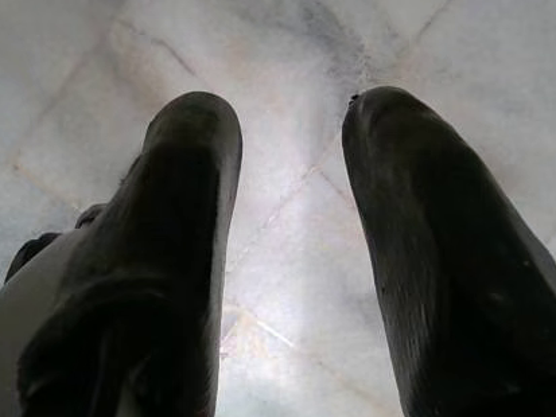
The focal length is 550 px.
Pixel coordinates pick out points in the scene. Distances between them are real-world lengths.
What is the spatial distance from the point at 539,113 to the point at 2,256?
0.69 metres

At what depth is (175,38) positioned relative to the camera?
59.7cm

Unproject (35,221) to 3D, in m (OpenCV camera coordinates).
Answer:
(-0.274, 0.014, 0.608)

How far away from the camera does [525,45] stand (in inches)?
26.93

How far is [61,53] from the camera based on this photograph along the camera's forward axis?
57.8cm

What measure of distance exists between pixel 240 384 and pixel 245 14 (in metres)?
0.45

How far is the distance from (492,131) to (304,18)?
0.28 metres

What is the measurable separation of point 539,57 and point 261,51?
36.8cm

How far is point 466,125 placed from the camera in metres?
0.69

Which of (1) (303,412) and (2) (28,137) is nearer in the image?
(2) (28,137)

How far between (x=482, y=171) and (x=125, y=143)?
1.791 feet

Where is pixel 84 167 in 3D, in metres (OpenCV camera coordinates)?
(-0.220, -0.047, 0.607)

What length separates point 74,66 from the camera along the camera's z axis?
584mm

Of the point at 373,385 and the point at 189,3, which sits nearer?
the point at 189,3

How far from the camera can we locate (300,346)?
2.285ft

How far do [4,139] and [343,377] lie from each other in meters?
0.51

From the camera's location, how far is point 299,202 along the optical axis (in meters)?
0.66

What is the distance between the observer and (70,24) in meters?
0.57

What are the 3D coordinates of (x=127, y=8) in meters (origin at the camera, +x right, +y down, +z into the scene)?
(-0.167, -0.221, 0.582)

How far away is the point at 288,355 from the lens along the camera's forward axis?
2.281 ft
